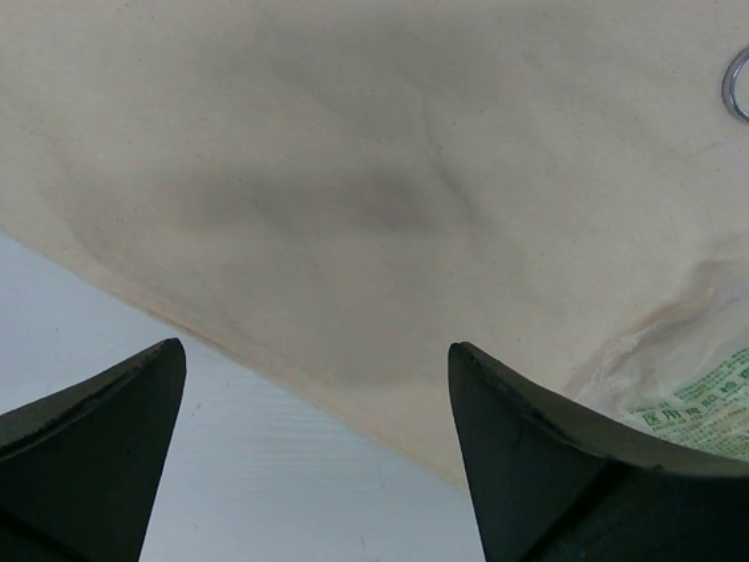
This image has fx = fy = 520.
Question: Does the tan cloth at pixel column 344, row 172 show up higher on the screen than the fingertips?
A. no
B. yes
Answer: B

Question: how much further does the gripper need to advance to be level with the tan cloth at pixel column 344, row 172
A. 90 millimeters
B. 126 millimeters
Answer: A

